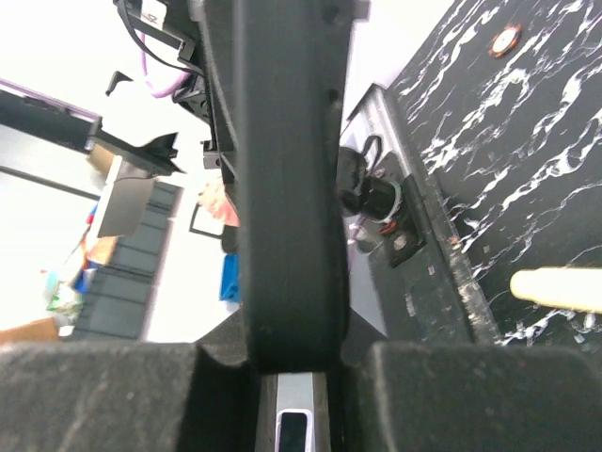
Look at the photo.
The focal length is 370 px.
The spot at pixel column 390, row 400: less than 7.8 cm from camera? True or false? True
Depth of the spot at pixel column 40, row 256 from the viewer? 240.6 cm
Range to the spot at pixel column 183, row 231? 265.9 cm
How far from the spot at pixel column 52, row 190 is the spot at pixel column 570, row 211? 317.2 cm
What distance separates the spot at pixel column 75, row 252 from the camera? 222.8 cm
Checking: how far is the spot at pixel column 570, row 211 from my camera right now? 32.3 cm
